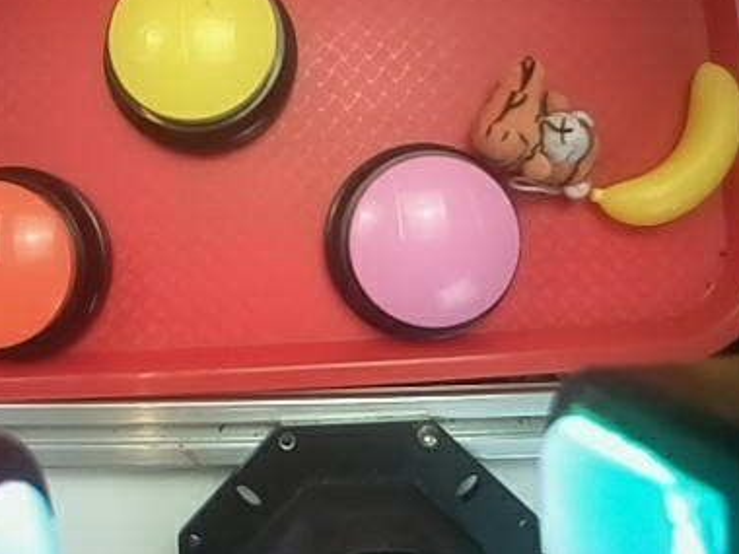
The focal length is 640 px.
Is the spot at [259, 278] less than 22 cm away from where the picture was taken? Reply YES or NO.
NO

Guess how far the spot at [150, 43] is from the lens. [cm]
Close to 25.5 cm.

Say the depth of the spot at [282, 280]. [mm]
Around 294 mm.

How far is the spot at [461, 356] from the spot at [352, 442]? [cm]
About 6.1 cm.

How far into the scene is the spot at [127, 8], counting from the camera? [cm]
Roughly 25.4 cm.

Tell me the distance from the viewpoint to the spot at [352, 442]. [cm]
Maybe 28.5 cm.

